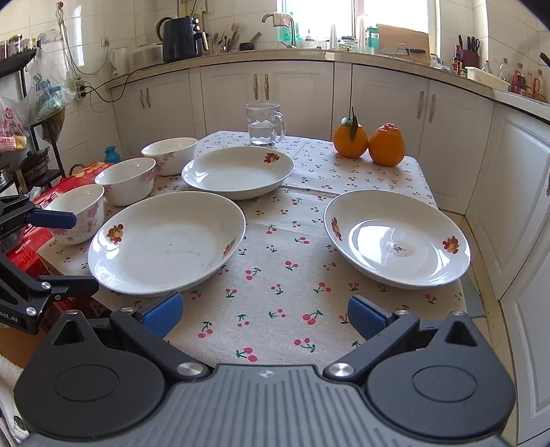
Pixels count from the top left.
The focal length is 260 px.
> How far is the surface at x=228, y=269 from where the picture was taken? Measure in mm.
256
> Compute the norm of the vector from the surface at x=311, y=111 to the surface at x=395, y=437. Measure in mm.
1323
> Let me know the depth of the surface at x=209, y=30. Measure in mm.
1384
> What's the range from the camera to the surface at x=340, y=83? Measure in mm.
1022
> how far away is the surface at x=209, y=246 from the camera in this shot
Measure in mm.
278
